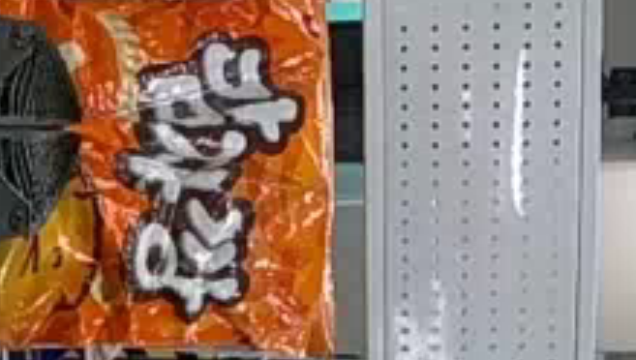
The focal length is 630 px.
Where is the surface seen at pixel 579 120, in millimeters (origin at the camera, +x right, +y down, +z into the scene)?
(218, -51, 533)

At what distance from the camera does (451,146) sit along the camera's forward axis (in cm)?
53.7

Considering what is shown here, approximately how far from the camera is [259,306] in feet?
0.925

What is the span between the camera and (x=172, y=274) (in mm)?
267

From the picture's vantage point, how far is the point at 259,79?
0.274 m

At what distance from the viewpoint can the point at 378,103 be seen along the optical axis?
1.729 ft

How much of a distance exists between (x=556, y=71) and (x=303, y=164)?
1.073 ft

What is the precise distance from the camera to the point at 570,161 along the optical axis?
1.773 feet

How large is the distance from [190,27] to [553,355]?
448mm

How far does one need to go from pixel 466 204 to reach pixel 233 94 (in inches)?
12.80

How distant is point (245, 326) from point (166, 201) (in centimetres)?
6.5

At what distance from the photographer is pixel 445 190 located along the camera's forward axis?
544 mm

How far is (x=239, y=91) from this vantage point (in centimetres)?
27.2

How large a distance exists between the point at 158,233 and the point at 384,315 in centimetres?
33.1

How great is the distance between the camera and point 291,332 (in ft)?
0.941

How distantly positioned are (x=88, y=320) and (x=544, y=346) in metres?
0.427

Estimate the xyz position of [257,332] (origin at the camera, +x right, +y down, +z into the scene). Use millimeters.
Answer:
(-27, 66, 282)

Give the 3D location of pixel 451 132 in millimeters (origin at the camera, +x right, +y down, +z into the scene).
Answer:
(112, -41, 534)
